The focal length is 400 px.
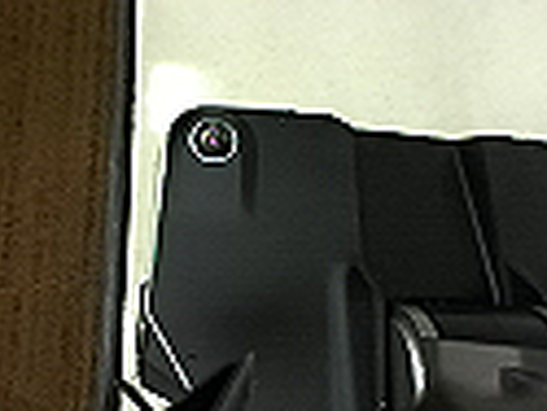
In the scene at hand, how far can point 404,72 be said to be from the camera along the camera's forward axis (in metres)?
0.853

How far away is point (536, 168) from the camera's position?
1.709 feet

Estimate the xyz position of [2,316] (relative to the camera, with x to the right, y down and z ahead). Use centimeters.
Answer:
(-41.9, 17.4, 65.8)

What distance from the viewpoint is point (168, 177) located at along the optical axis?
439 millimetres

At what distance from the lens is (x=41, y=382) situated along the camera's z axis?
0.646m

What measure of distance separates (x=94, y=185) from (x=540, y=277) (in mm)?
698

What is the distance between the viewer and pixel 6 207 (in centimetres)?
69.2

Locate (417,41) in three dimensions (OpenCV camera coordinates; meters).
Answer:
(0.329, -0.374, 0.877)

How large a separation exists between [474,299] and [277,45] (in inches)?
24.64

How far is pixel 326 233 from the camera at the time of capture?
438 millimetres

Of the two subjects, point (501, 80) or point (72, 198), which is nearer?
point (72, 198)

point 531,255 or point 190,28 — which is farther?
point 190,28

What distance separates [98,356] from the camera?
0.659 m

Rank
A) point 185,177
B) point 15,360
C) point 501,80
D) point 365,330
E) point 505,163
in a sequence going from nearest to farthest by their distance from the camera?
point 365,330 → point 185,177 → point 505,163 → point 15,360 → point 501,80

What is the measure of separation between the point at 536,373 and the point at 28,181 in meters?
0.754

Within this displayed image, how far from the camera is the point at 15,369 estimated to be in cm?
64.7

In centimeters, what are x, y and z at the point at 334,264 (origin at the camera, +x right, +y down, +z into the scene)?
(6.7, 6.4, 42.5)

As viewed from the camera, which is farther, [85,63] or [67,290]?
[85,63]

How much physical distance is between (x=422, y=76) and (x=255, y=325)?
70.1 cm

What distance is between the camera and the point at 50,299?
26.37 inches

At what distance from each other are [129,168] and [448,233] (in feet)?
1.791

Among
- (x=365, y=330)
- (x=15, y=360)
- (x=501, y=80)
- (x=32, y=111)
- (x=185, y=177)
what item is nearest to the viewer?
(x=365, y=330)

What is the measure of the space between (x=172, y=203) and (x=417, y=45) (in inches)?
28.23
